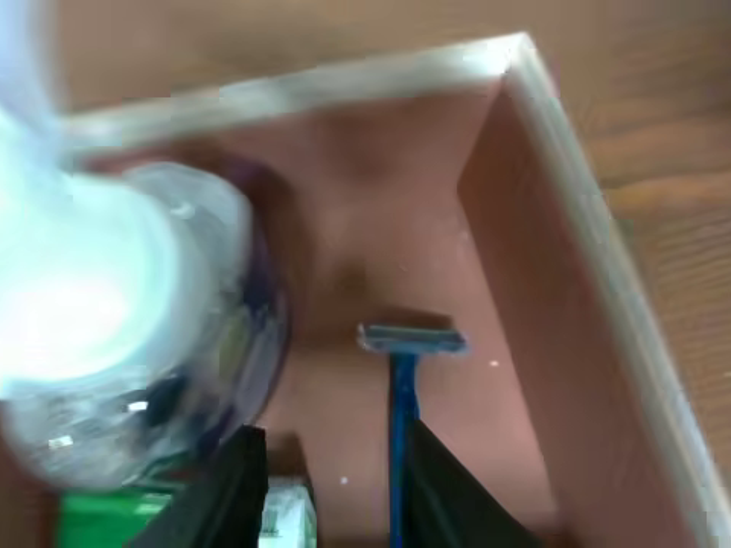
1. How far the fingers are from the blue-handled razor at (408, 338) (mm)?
119 mm
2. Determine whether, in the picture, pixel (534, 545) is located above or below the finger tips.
below
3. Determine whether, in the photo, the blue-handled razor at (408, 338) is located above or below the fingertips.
above
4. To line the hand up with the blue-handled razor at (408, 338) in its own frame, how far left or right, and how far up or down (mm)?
right 37 mm, down 43 mm
